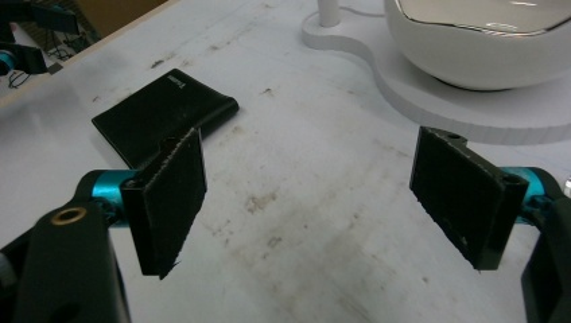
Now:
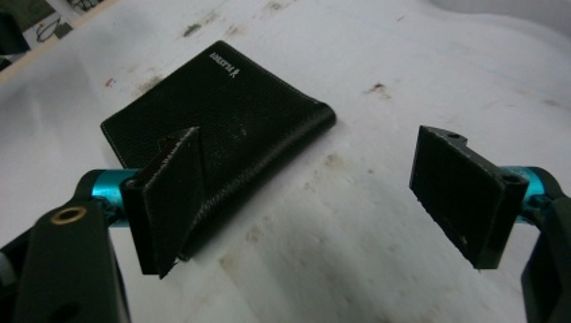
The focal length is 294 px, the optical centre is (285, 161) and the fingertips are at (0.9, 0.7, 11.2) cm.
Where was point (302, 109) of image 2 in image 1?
[219, 101]
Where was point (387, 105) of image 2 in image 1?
[271, 100]
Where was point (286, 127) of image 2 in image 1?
[208, 110]
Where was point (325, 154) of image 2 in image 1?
[232, 126]
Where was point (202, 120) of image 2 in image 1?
[160, 112]
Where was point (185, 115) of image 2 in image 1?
[149, 110]
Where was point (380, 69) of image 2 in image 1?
[270, 81]
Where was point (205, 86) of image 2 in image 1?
[163, 94]
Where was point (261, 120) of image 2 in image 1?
[195, 108]
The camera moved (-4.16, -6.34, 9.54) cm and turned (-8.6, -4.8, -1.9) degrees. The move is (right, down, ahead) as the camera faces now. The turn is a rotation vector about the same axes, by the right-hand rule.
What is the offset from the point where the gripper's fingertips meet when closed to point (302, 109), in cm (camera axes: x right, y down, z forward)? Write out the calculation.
Match in image 1: (219, 101)
Lens distortion: small
Without the rotation = (219, 101) rotated by (8.6, 4.8, 1.9) degrees = (245, 53)
Parallax in x = 245 - 302 = -57 px
Pixels from centre = 245 - 285 = -40 px
Depth = (focal length * move right - pixels from centre * move ahead) / parallax = (294 * (-4.16) - (-40) * 9.54) / (-57) = (-1223.04 - (-381.6)) / (-57) = -841.44 / (-57) = 14.8 cm
Right of the camera = (x - centre x) * depth / focal length = (302 - 285) * 14.8 / 294 = 0.9 cm
Down from the camera = (y - centre y) * depth / focal length = (109 - 161) * 14.8 / 294 = -2.6 cm
From the fingertips = (right, down, depth) - fingertips = (0.9, -2.6, 14.8) - (0.9, 0.7, 11.2) = (0.0, -3.3, 3.6) cm
Between the fingers? no
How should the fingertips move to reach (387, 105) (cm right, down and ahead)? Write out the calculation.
Match in image 1: (271, 100)
Lens distortion: small
Without the rotation = (271, 100) rotated by (8.6, 4.8, 1.9) degrees = (298, 52)
Parallax in x = 298 - 387 = -89 px
Pixels from centre = 298 - 285 = 13 px
Depth = (focal length * move right - pixels from centre * move ahead) / parallax = (294 * (-4.16) - 13 * 9.54) / (-89) = (-1223.04 - 124.02) / (-89) = -1347.06 / (-89) = 15.1 cm
Right of the camera = (x - centre x) * depth / focal length = (387 - 285) * 15.1 / 294 = 5.2 cm
Down from the camera = (y - centre y) * depth / focal length = (105 - 161) * 15.1 / 294 = -2.9 cm
From the fingertips = (right, down, depth) - fingertips = (5.2, -2.9, 15.1) - (0.9, 0.7, 11.2) = (4.3, -3.6, 3.9) cm
Between the fingers? no
